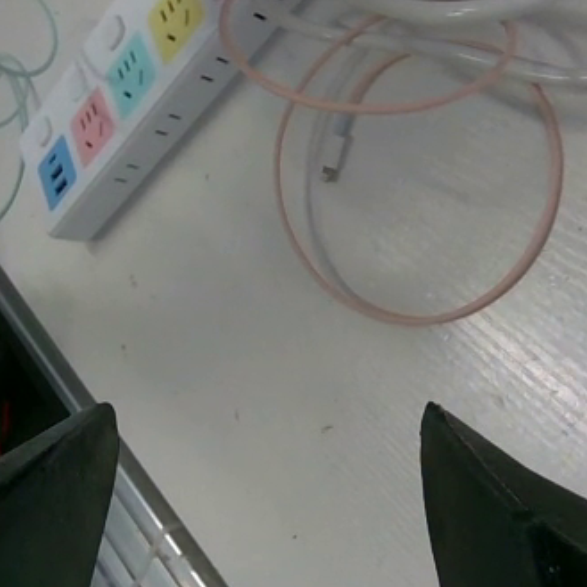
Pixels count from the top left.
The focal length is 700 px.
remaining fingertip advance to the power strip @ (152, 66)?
0.249 m.
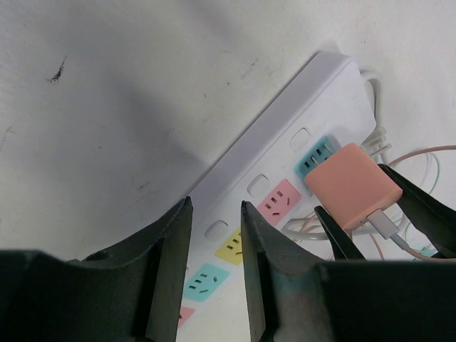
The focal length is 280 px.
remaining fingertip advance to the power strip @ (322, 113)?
0.067 m.
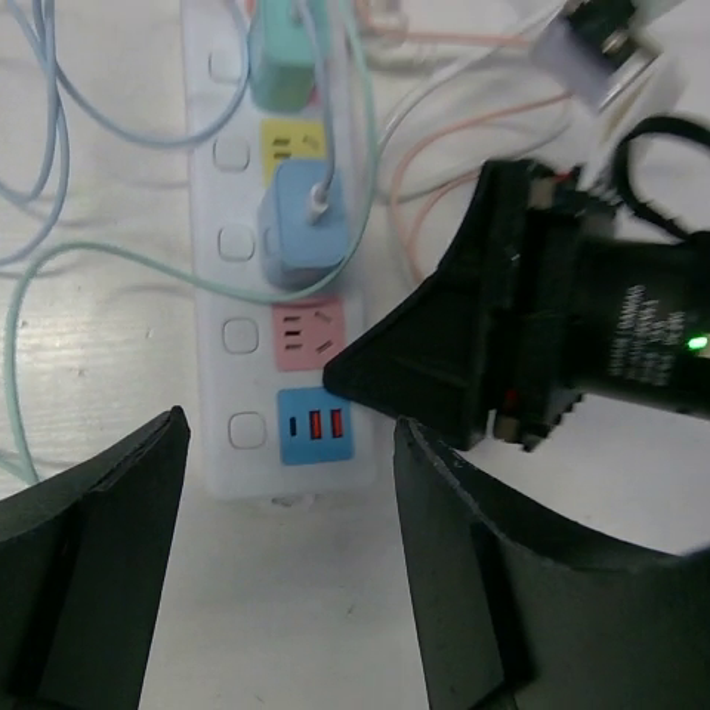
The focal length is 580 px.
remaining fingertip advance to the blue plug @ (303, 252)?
0.090 m.
